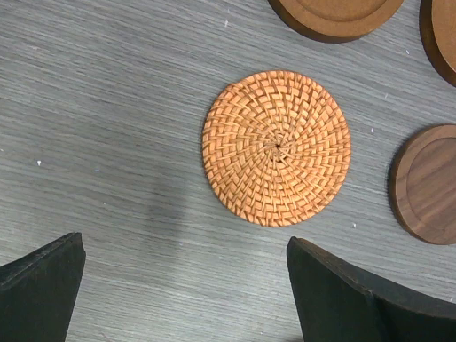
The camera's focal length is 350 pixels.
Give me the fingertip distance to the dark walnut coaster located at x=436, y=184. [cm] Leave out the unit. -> 21.5
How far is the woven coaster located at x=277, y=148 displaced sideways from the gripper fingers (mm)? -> right by 62
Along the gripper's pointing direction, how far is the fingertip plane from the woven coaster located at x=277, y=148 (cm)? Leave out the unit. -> 9.9
